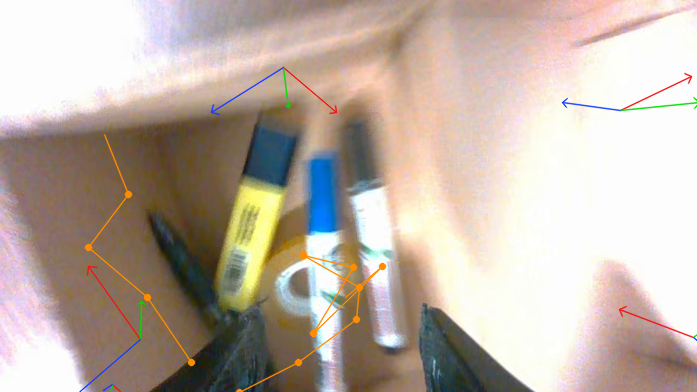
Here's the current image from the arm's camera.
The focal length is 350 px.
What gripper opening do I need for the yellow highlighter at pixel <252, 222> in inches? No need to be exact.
1 inch
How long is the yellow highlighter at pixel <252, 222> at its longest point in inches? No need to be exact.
4 inches
